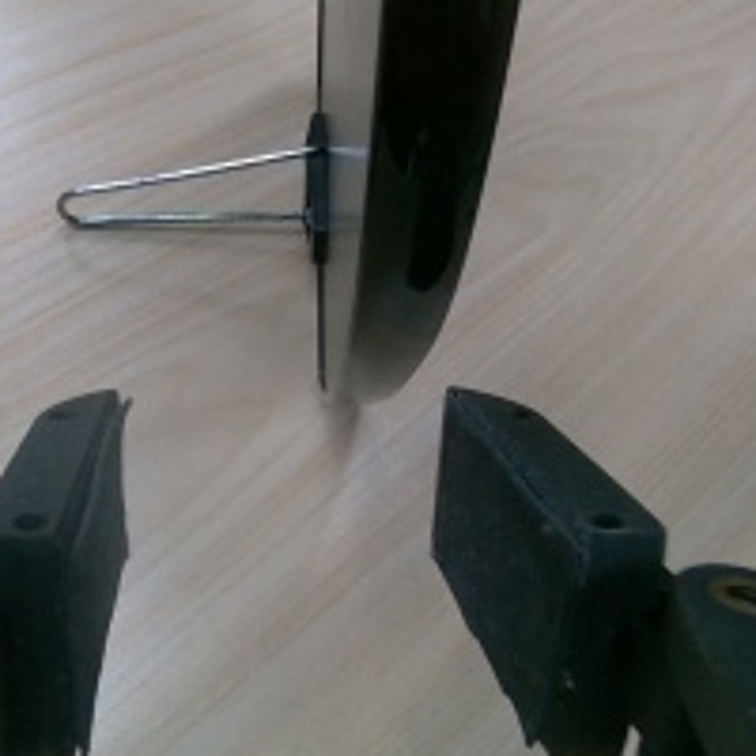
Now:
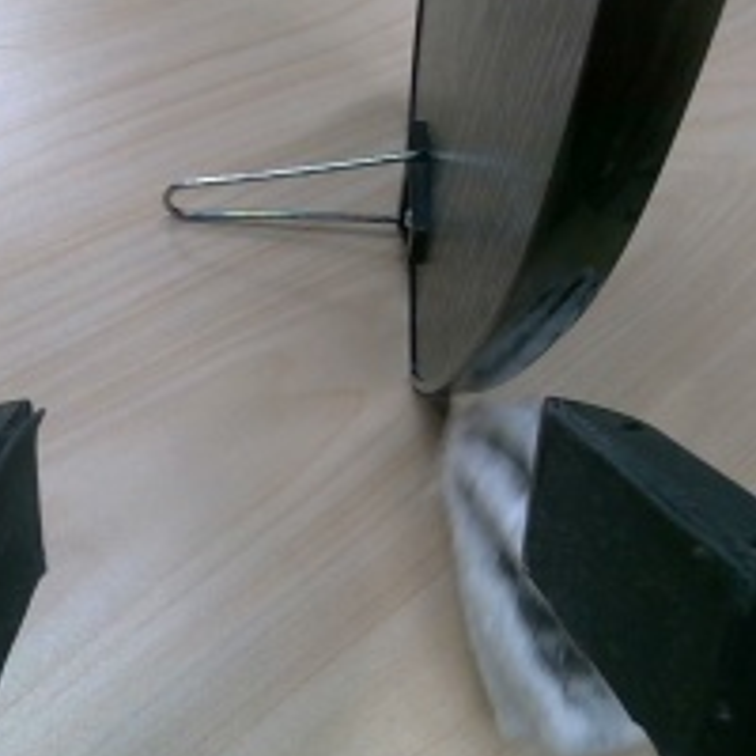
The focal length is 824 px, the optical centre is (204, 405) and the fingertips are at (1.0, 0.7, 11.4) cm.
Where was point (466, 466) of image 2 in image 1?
[375, 472]
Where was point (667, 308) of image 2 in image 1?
[585, 293]
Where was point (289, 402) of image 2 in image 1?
[193, 415]
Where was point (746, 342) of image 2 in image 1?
[666, 325]
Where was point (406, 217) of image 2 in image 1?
[308, 214]
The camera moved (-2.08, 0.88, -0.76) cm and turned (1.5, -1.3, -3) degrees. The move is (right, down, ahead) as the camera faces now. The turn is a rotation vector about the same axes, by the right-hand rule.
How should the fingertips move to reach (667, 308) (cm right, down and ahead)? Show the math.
Match in image 1: (585, 293)
Lens distortion: small
Corrected for the turn = (585, 293) rotated by (-1.5, 1.3, 3) degrees = (612, 335)
Parallax in x = 612 - 667 = -55 px
Pixels from centre = 612 - 204 = 408 px
Depth = (focal length * move right - pixels from centre * move ahead) / parallax = (824 * (-2.08) - 408 * (-0.76)) / (-55) = (-1713.92 - (-310.08)) / (-55) = -1403.84 / (-55) = 25.5 cm
Right of the camera = (x - centre x) * depth / focal length = (667 - 204) * 25.5 / 824 = 14.3 cm
Down from the camera = (y - centre y) * depth / focal length = (308 - 405) * 25.5 / 824 = -3.0 cm
From the fingertips = (right, down, depth) - fingertips = (14.3, -3.0, 25.5) - (1.0, 0.7, 11.4) = (13.3, -3.7, 14.1) cm
Would closing now pinch that exact spot? no
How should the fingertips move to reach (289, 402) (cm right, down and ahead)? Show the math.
Match in image 1: (193, 415)
Lens distortion: small
Corrected for the turn = (193, 415) rotated by (-1.5, 1.3, 3) degrees = (211, 436)
Parallax in x = 211 - 289 = -78 px
Pixels from centre = 211 - 204 = 7 px
Depth = (focal length * move right - pixels from centre * move ahead) / parallax = (824 * (-2.08) - 7 * (-0.76)) / (-78) = (-1713.92 - (-5.32)) / (-78) = -1708.6 / (-78) = 21.9 cm
Right of the camera = (x - centre x) * depth / focal length = (289 - 204) * 21.9 / 824 = 2.3 cm
Down from the camera = (y - centre y) * depth / focal length = (402 - 405) * 21.9 / 824 = -0.1 cm
From the fingertips = (right, down, depth) - fingertips = (2.3, -0.1, 21.9) - (1.0, 0.7, 11.4) = (1.3, -0.8, 10.5) cm
Would closing now pinch that exact spot? no
